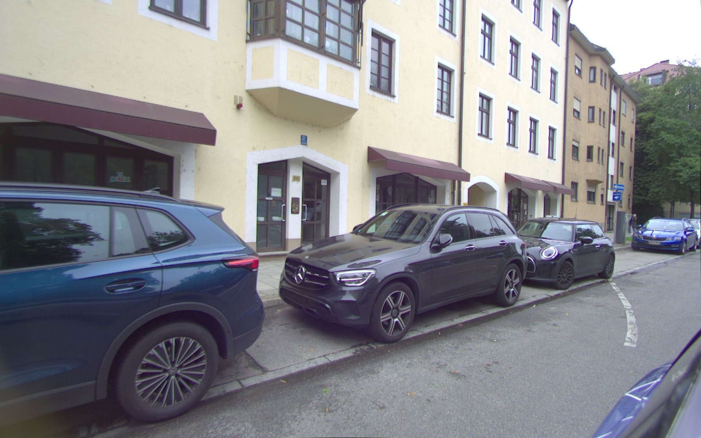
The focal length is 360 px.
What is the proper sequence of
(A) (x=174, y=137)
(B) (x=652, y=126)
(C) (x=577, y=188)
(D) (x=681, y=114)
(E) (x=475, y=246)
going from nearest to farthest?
(E) (x=475, y=246)
(A) (x=174, y=137)
(C) (x=577, y=188)
(D) (x=681, y=114)
(B) (x=652, y=126)

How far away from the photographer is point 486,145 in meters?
16.3

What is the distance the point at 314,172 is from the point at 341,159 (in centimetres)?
168

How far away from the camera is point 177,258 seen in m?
2.73

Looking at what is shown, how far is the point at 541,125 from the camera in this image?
67.1 feet

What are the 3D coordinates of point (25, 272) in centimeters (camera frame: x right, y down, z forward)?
(-189, 32, 213)

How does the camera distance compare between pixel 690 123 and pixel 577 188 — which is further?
pixel 690 123

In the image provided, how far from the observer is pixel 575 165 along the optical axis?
24289 mm

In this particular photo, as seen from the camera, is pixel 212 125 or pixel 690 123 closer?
pixel 212 125

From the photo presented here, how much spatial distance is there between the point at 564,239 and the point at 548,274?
107 cm

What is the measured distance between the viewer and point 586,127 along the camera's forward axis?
2565 centimetres

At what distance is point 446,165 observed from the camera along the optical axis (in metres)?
13.4

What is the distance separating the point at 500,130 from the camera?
56.6 feet

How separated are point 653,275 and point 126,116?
12.5m

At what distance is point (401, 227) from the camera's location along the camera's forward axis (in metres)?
6.60

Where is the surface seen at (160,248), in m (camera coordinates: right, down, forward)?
(-1.36, 0.23, 2.66)

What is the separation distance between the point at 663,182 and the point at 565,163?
1989 centimetres

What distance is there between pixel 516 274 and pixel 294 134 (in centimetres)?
618

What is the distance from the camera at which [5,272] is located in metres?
2.08

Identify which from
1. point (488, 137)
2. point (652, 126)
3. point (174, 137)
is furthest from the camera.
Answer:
point (652, 126)

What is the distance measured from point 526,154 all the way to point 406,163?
11.1 meters

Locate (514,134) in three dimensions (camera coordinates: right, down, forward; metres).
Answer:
(8.80, -4.04, 18.88)
